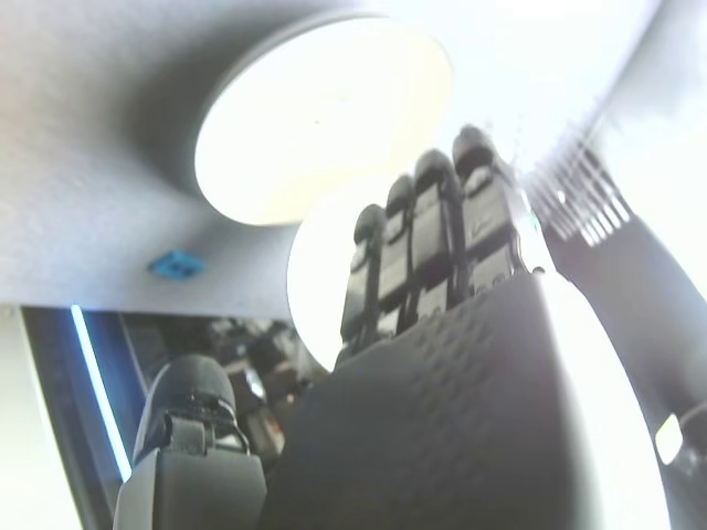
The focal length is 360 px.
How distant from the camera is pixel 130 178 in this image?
8.87 inches

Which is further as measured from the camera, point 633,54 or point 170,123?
point 633,54

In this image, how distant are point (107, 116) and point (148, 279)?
187 millimetres

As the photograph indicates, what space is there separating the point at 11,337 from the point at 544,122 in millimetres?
715

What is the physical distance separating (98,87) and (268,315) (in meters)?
0.457

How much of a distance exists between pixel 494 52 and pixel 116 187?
0.962 ft

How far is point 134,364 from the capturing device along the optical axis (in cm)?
58.3

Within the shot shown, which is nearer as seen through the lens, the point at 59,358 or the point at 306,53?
the point at 306,53

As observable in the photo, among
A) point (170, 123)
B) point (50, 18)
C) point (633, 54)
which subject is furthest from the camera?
point (633, 54)

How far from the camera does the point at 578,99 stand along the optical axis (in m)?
0.438

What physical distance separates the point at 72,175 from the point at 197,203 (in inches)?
3.23

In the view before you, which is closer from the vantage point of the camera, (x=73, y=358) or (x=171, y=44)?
(x=171, y=44)

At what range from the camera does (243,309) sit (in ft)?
1.705

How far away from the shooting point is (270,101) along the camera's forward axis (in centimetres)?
22.5

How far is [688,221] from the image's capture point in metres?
0.490

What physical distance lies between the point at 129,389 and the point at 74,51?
540 millimetres

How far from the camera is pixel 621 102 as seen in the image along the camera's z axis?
1.499 ft

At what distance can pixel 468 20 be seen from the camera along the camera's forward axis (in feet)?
0.815

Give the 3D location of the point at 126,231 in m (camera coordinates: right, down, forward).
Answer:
(-0.184, -0.037, 0.265)

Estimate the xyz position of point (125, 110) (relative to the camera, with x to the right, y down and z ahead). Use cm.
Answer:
(-13.1, -8.9, 18.6)

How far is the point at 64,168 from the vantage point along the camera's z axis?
0.197 meters

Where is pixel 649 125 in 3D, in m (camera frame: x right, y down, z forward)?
(0.339, -0.197, 0.449)

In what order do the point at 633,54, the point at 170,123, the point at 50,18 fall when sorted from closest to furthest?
the point at 50,18
the point at 170,123
the point at 633,54
